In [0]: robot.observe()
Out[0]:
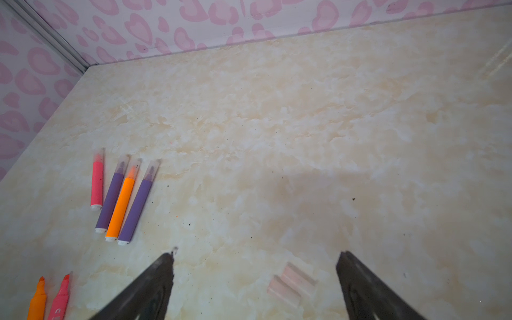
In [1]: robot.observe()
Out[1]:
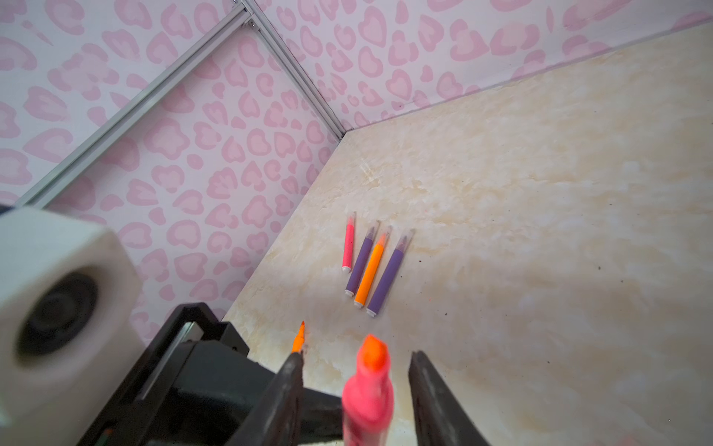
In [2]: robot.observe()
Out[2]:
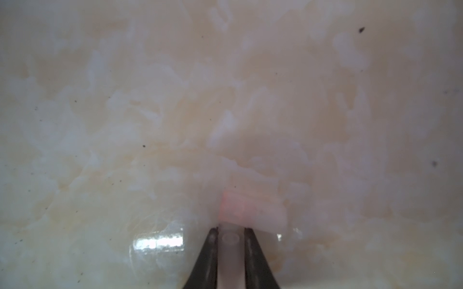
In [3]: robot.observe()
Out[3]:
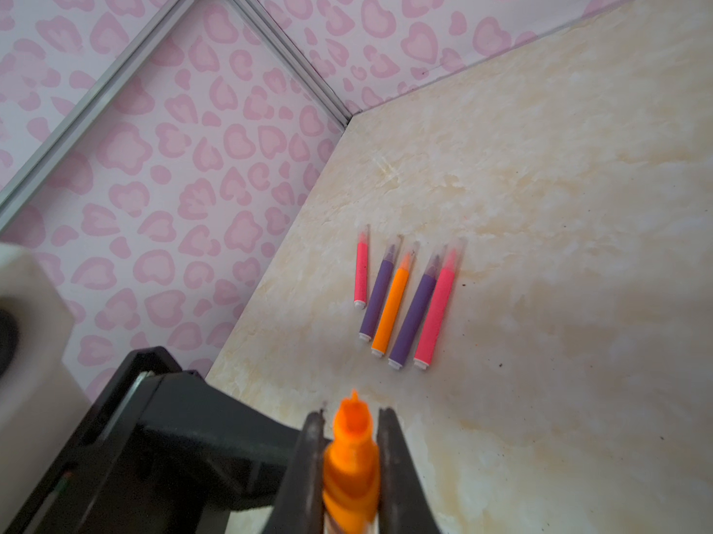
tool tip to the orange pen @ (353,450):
2 centimetres
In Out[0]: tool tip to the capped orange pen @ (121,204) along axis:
18 centimetres
